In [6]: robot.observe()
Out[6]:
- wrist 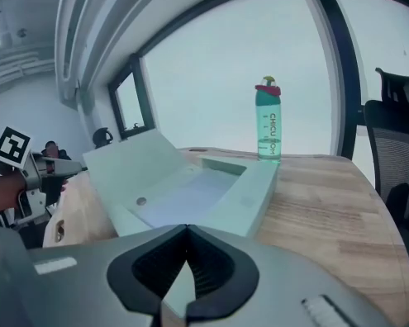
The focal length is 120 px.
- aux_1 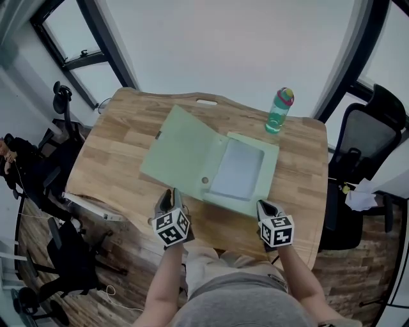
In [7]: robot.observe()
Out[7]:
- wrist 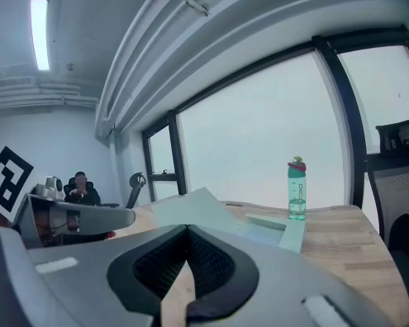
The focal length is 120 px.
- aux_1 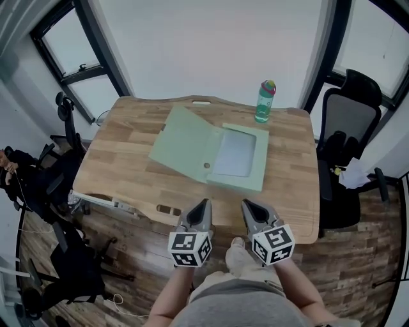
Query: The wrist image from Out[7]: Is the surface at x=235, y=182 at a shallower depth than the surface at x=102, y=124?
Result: Yes.
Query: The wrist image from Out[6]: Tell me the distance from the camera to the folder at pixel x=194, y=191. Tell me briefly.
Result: Estimated at 30.6 cm.
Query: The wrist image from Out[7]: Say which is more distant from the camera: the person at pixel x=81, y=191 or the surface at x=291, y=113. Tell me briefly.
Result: The person at pixel x=81, y=191, it's more distant.
